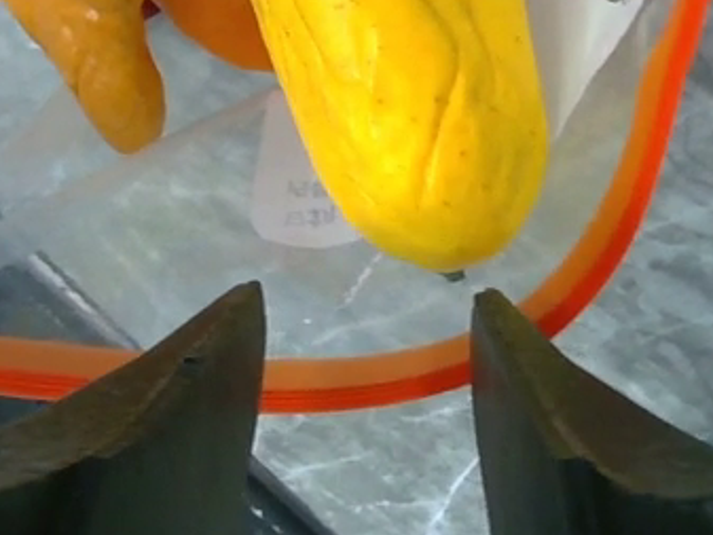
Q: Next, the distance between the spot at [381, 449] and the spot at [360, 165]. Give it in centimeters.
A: Approximately 23.2cm
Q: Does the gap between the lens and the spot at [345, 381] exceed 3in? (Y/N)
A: Y
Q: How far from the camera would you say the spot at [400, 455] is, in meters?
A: Approximately 0.355m
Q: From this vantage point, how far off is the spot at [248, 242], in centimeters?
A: Approximately 34.7cm
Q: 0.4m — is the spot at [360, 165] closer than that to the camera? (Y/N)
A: Y
